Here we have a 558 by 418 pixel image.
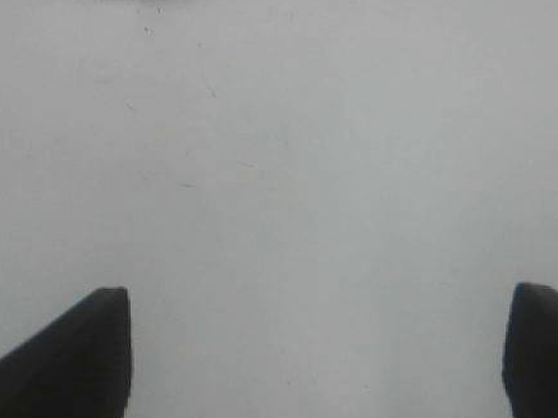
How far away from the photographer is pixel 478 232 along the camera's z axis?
0.400 meters

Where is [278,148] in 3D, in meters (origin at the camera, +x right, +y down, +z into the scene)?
(0.000, -0.042, 0.442)

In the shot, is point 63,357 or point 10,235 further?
point 10,235

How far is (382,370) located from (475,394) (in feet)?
0.167

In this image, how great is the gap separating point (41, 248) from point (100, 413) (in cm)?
32.4

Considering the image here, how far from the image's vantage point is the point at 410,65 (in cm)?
48.0

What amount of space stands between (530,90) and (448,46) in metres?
0.072

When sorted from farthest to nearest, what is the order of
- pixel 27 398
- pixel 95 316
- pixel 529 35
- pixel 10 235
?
pixel 529 35
pixel 10 235
pixel 95 316
pixel 27 398

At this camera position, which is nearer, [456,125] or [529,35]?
[456,125]

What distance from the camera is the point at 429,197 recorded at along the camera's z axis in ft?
1.361

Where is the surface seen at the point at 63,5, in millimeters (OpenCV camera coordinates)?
(-176, -167, 528)

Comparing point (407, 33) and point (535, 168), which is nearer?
point (535, 168)

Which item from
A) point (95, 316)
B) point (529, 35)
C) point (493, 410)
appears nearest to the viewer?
point (95, 316)

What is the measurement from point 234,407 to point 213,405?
0.46 inches

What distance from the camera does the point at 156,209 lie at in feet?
1.377

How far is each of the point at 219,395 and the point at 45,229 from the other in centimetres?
15.7

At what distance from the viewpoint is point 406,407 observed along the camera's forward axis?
345mm

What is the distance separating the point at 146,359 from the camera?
368 millimetres

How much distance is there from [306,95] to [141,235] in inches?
6.17

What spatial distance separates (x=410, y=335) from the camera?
36.6 centimetres

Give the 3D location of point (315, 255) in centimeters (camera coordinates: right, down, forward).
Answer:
(2.3, 2.8, 39.6)

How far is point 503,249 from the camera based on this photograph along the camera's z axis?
0.392 meters

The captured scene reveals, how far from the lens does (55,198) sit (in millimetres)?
427
